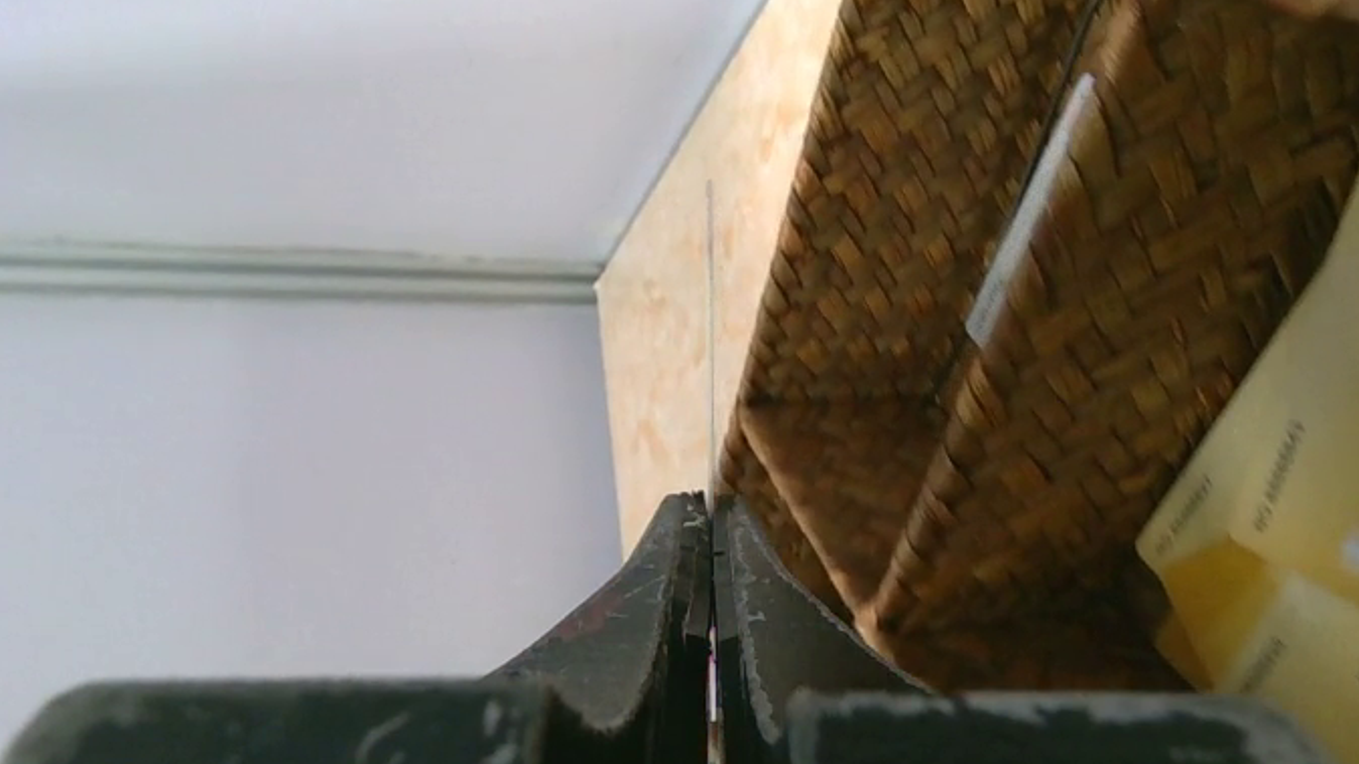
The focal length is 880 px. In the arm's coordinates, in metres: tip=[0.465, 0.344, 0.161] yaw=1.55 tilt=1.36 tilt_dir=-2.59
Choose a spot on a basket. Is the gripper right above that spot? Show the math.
Basket: at (950, 466)
Spot straight below the gripper: (1231, 506)
Error right in the image ≈ -0.011 m
Error up in the image ≈ 0.008 m
Image right, in the arm's axes = (cos(yaw), sin(yaw)) = (cos(1.55), sin(1.55)) = (0.021, 1.000)
Image up, in the arm's axes = (-sin(yaw), cos(yaw)) = (-1.000, 0.021)
Move = error right * image right + error up * image up = -0.011 * (0.021, 1.000) + 0.008 * (-1.000, 0.021) = (-0.008, -0.011) m
Target = tip + move = (0.465, 0.344) + (-0.008, -0.011) = (0.457, 0.333) m
Distance to move = sqrt((-0.008)^2 + (-0.011)^2) = 0.014 m
Lined up (within 0.02 m)? 0.014 < 0.02, so yes
